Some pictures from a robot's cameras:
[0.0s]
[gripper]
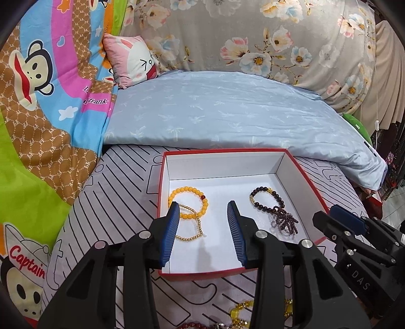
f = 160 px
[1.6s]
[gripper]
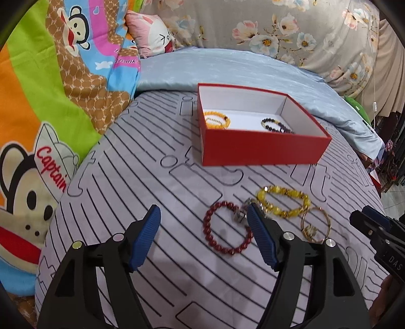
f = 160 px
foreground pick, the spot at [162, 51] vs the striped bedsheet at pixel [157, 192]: the striped bedsheet at pixel [157, 192]
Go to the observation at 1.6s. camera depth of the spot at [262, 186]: 209 mm
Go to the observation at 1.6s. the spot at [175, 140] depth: 262 mm
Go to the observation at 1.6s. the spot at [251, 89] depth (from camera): 315 mm
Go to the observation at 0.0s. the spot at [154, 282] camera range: 147 mm
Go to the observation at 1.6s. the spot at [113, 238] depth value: 68 mm
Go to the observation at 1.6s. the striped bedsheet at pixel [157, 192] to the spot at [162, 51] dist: 934 mm
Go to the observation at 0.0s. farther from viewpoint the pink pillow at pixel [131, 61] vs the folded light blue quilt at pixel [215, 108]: the pink pillow
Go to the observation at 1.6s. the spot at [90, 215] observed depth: 155 mm
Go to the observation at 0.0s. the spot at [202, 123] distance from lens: 382 mm
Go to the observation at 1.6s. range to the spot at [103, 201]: 171 mm
